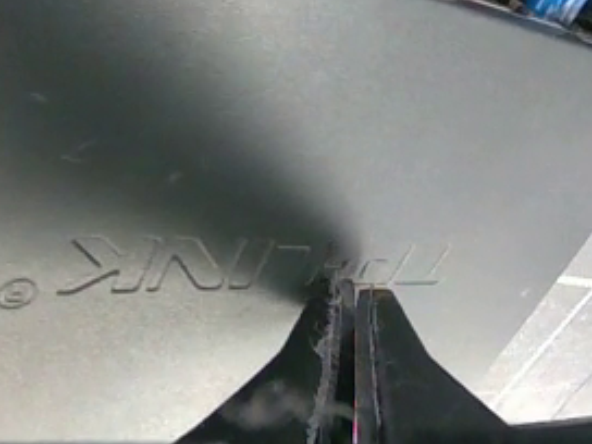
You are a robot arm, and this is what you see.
(1) Guess how far pixel 203,286 is from the lens. Give it in inches.
Solution: 5.1 in.
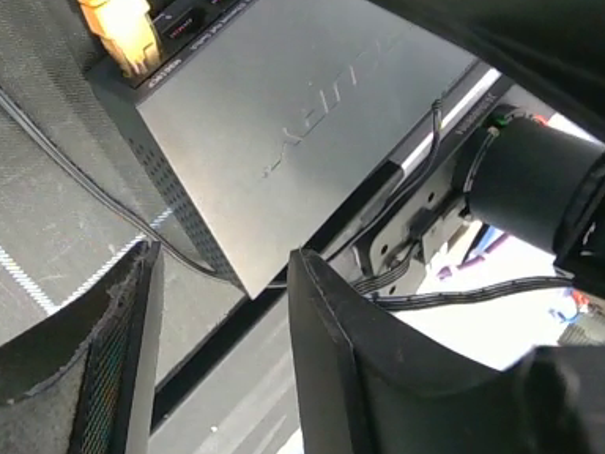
(2) Guess how far pixel 360,273 is from the lens. Give it in inches.
Solution: 13.1 in.
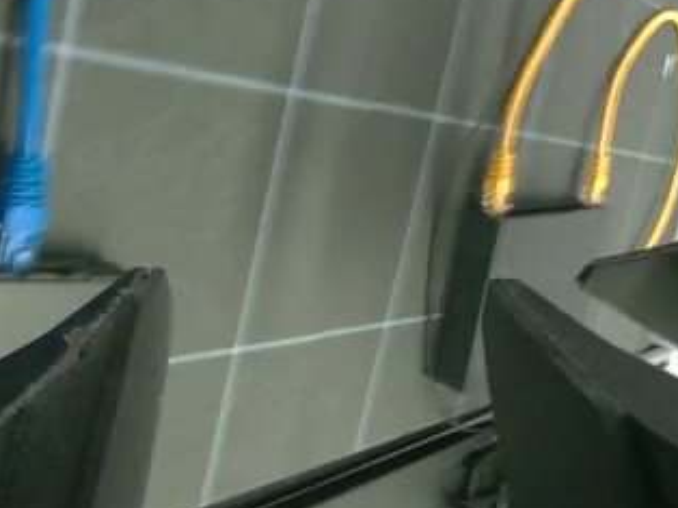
(3) Guess how far pixel 443,431 is from the lens. Give it in inches.
Solution: 20.7 in.
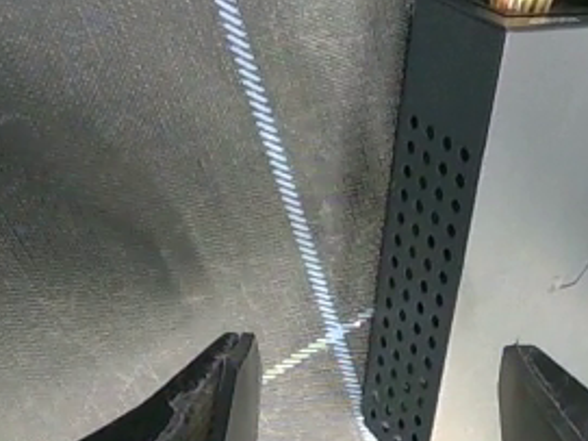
(4) Guess how far pixel 137,190 is from the lens. Give it in inches.
Solution: 5.5 in.
